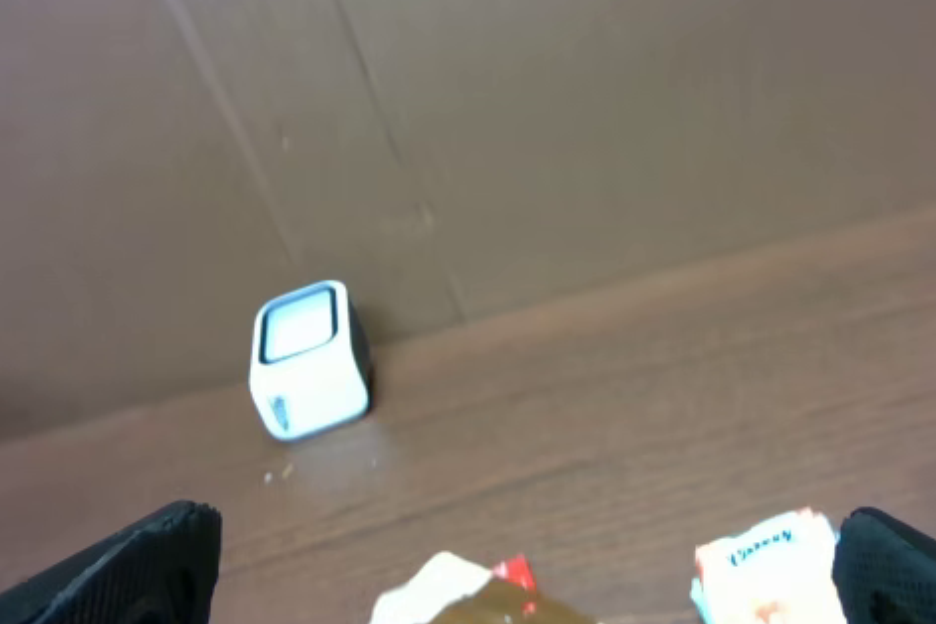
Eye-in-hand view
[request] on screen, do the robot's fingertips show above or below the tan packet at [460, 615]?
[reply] The robot's fingertips appear above the tan packet at [460, 615] in the photo.
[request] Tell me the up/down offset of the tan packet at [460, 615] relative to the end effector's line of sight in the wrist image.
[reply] Just 19.0 cm down.
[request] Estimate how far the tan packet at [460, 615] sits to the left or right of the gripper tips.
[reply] Probably 3.4 cm to the left.
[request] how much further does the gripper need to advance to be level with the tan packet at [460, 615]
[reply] 14.3 cm from the fingertips.
